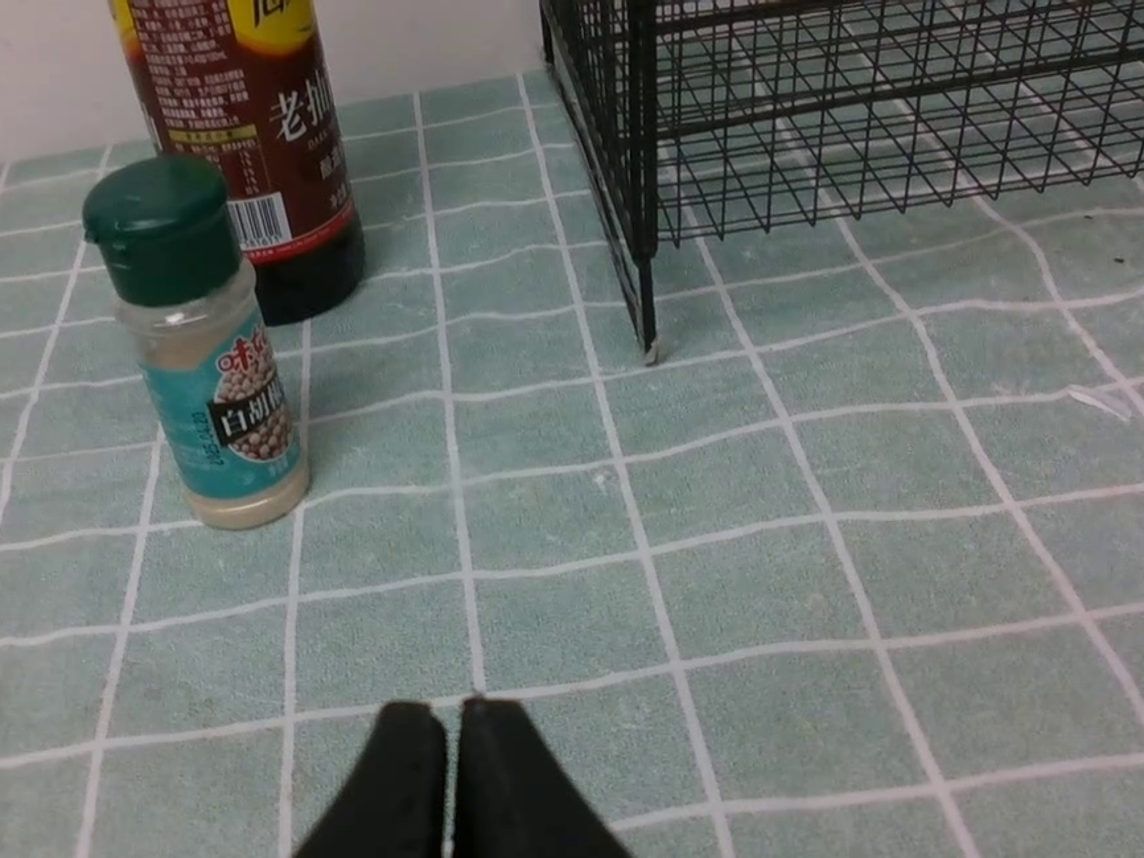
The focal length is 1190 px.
How wide is the green-capped shaker seen at [208, 349], for grasping purposes? (Unit: cm) Use a full sentence. Width-wise, the green-capped shaker seen at [208, 349] comes in at 3.4 cm.
What is the real-world size of the green-capped shaker seen at [208, 349] at its longest? (Unit: cm) Use a full sentence. The overall length of the green-capped shaker seen at [208, 349] works out to 10.6 cm.
